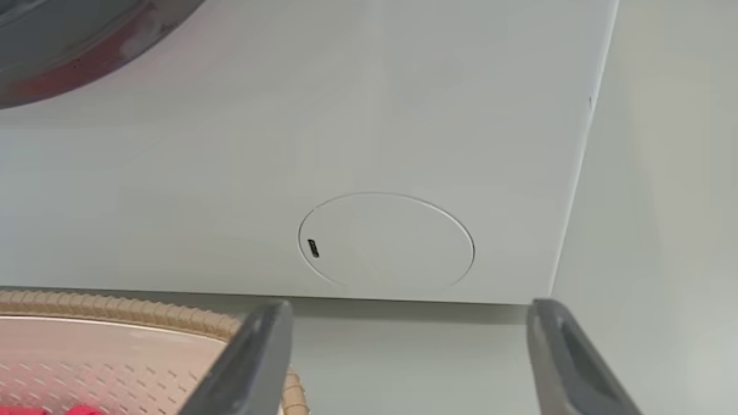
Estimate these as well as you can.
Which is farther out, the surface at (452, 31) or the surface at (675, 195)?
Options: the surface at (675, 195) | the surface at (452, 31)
the surface at (675, 195)
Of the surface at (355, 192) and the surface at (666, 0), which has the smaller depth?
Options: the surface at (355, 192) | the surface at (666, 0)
the surface at (355, 192)
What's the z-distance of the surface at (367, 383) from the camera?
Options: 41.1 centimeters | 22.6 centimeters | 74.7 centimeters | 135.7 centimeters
41.1 centimeters
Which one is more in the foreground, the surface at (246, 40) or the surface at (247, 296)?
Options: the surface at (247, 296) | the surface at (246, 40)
the surface at (246, 40)
